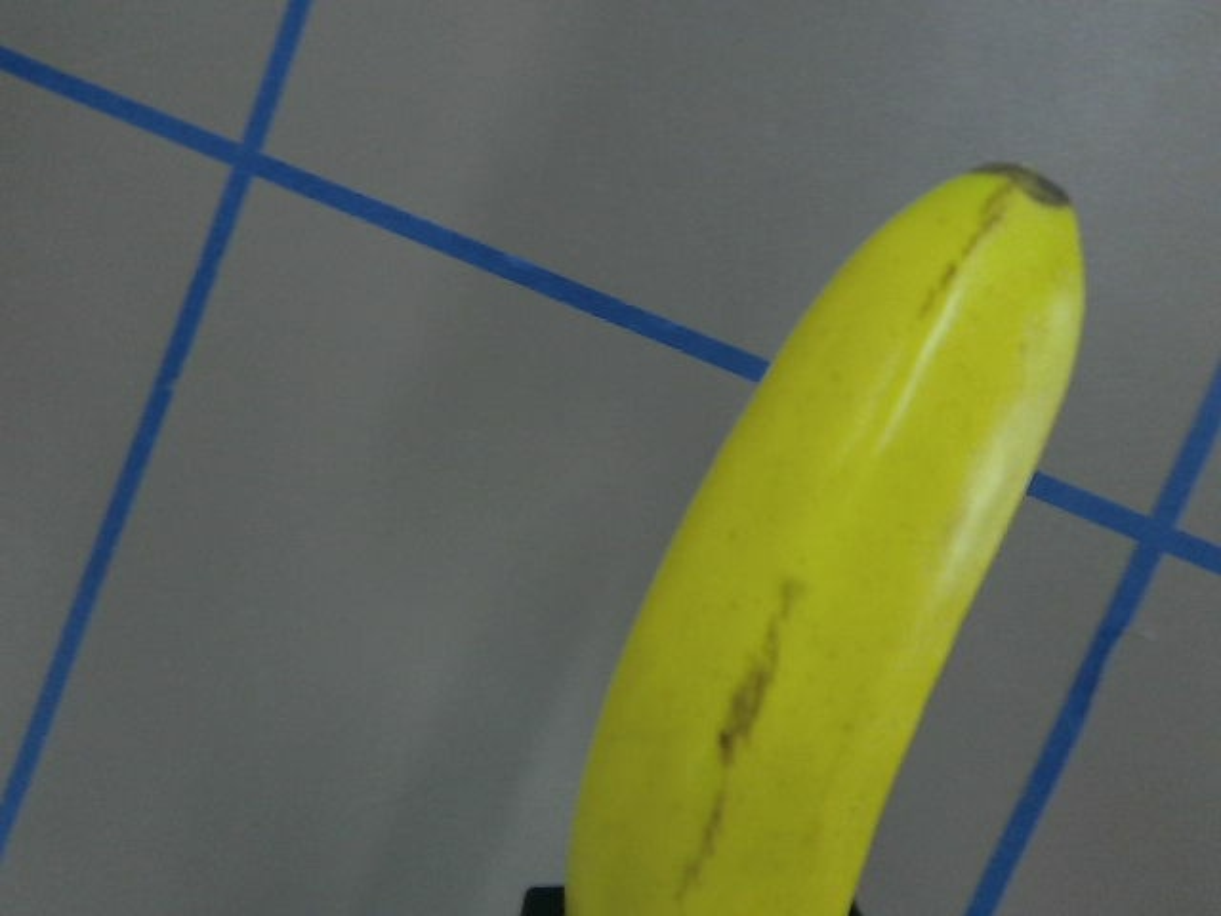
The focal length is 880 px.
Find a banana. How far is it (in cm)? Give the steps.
Position in the image: (836, 542)
Edges: (696, 499), (965, 612)
Apparent span = sqrt((965 - 696)**2 + (612 - 499)**2) = 292 px
Physical span ~ 4.2 cm
Distance = focal length * physical span / apparent span = 880 * 4.2 / 292 = 12.7 cm
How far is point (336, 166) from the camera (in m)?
0.37
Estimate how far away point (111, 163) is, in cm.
38.6
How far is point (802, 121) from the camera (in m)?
0.35
